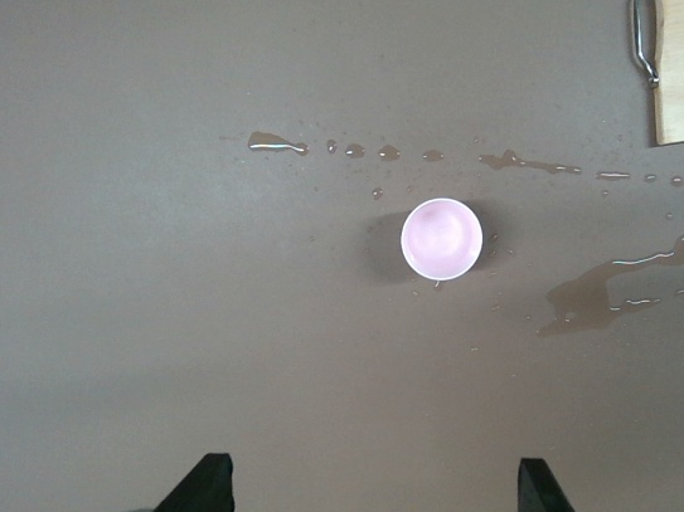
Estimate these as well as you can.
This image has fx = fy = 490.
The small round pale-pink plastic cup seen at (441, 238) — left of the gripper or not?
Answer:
No.
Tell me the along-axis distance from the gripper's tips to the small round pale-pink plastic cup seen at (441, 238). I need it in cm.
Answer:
37.3
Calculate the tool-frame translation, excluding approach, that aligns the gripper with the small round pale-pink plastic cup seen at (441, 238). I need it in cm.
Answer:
4.7 to the right, 9.8 up
